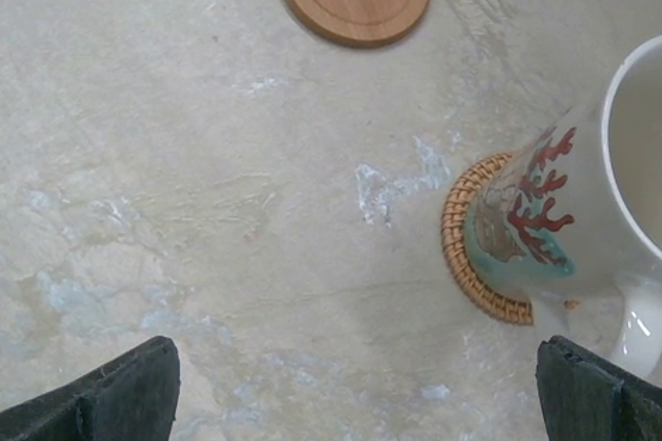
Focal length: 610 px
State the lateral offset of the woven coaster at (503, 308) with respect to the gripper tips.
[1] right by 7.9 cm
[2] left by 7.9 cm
1
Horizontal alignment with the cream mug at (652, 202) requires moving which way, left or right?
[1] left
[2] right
2
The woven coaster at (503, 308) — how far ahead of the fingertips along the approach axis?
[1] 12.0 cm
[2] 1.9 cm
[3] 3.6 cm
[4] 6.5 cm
1
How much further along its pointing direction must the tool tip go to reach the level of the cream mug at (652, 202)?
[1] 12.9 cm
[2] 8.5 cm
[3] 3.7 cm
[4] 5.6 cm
1
